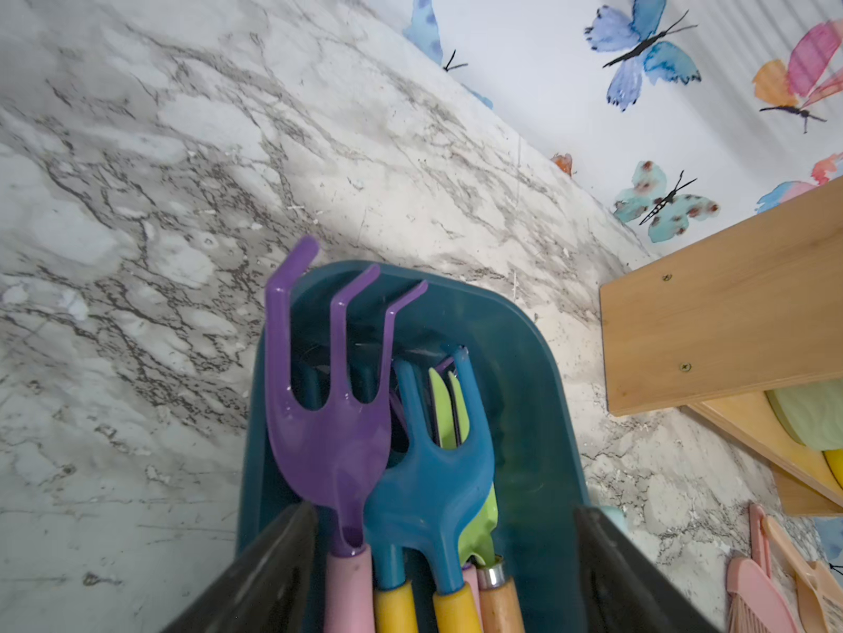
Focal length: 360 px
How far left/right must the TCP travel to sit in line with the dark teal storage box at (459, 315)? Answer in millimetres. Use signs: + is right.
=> +11
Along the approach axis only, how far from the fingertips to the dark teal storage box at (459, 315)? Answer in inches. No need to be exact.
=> 5
